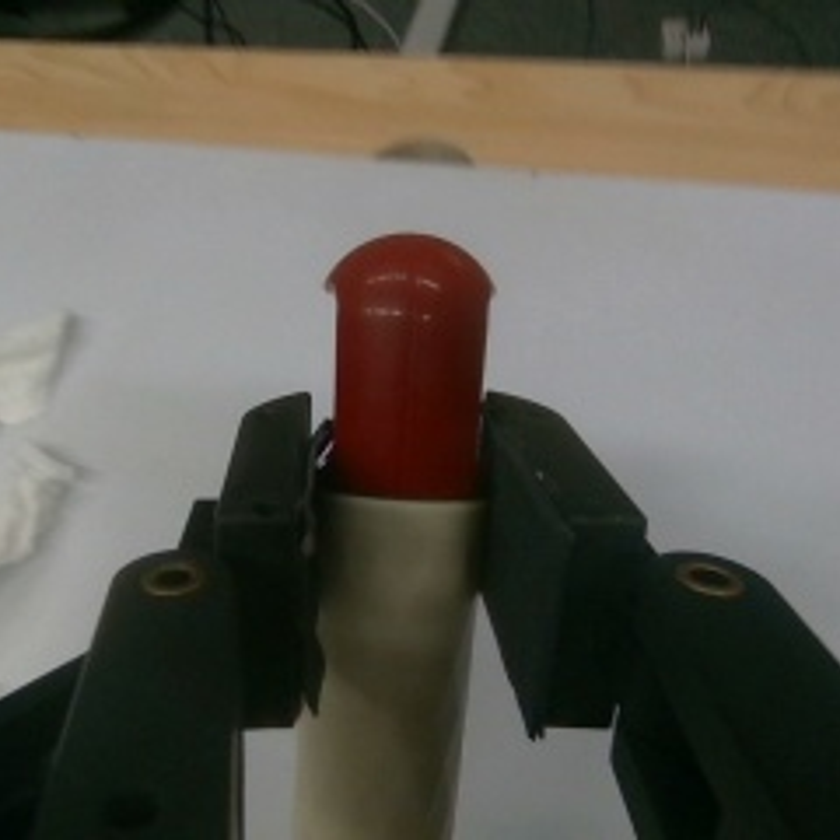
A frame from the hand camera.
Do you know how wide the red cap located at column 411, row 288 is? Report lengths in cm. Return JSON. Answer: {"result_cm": 1.7}
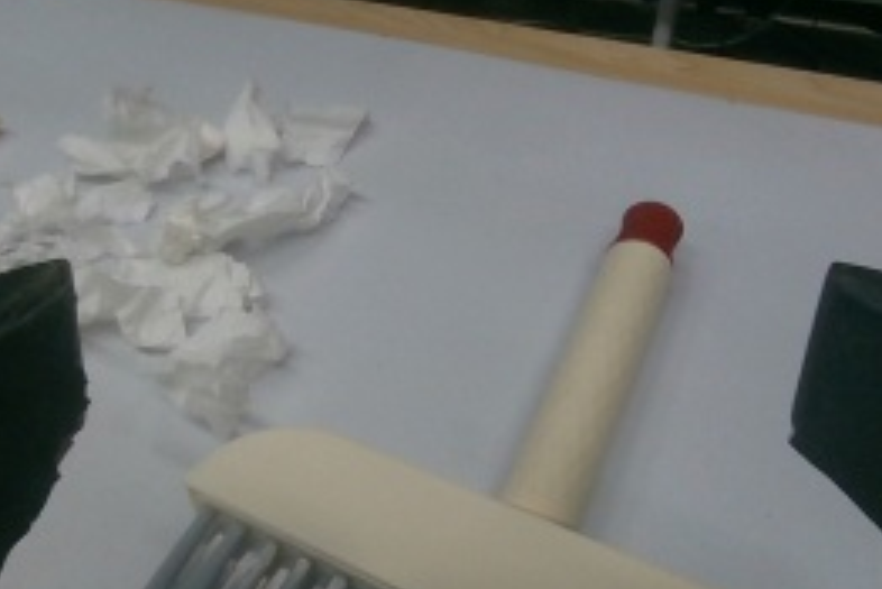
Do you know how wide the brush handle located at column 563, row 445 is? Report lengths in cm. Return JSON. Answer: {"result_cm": 2.1}
